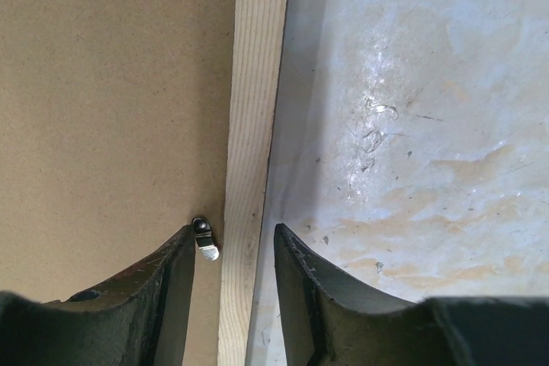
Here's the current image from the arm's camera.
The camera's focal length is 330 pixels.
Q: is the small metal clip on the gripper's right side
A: no
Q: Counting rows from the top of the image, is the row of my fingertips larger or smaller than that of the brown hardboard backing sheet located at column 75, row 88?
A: larger
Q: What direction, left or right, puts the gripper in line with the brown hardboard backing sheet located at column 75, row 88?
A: left
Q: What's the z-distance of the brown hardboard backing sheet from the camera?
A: 12.7 centimeters
